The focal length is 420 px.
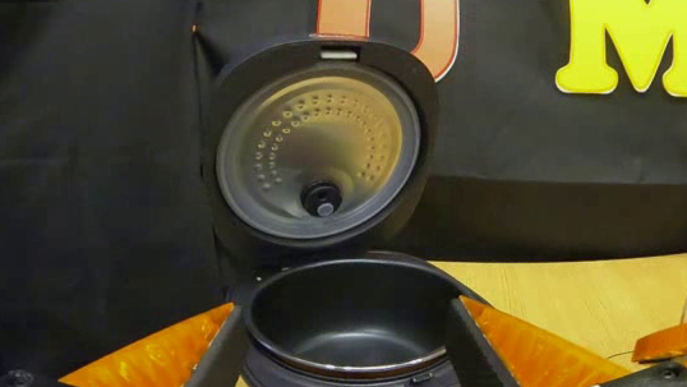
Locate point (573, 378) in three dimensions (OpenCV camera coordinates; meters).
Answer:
(0.062, 0.061, 0.088)

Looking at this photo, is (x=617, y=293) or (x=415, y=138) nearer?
(x=415, y=138)

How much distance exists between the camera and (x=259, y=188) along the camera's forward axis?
1.186ft

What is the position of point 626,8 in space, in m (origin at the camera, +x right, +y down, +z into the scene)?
(0.455, -0.316, 0.460)

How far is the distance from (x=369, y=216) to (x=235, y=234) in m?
0.134

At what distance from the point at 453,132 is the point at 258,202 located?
398 millimetres

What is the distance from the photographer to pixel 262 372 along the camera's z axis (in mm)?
255

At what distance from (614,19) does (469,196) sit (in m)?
0.417

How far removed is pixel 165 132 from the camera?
2.581 ft

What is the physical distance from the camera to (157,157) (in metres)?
0.783

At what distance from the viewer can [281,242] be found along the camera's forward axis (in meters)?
0.385

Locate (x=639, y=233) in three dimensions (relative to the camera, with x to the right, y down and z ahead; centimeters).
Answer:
(52.4, 10.1, 58.0)

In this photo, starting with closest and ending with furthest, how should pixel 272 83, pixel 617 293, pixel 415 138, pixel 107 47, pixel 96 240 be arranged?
pixel 272 83
pixel 415 138
pixel 617 293
pixel 107 47
pixel 96 240

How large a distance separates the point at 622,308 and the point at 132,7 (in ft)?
3.532

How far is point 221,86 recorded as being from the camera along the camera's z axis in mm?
275

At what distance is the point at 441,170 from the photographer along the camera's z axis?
65.8cm

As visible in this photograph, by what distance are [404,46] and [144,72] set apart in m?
0.526

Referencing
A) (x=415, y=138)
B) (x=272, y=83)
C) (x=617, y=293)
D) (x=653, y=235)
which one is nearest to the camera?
(x=272, y=83)

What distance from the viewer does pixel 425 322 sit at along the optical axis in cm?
38.6

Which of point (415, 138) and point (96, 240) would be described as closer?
point (415, 138)

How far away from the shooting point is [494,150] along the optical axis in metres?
0.620

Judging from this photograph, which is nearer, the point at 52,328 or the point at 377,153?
the point at 377,153

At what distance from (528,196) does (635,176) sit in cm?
19.3
